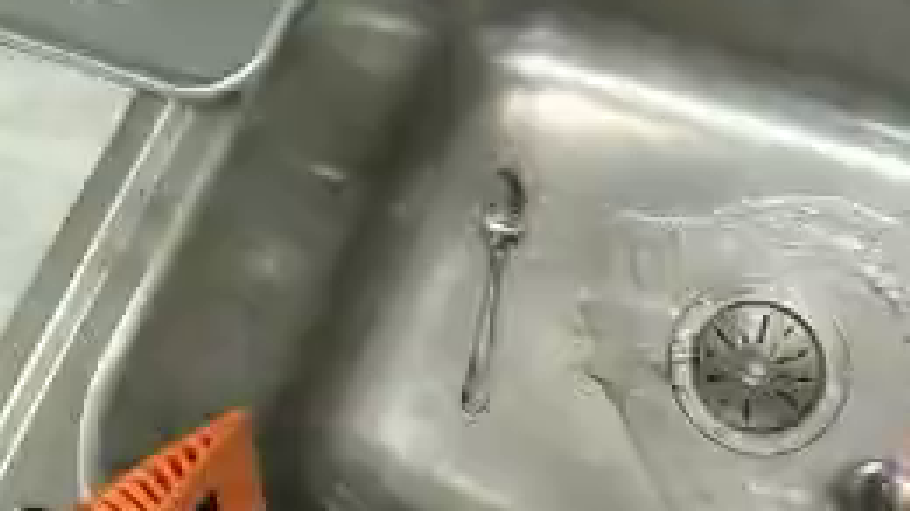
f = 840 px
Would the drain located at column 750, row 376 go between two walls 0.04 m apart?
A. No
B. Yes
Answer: A
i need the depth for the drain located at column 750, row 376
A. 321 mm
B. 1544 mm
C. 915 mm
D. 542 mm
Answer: D
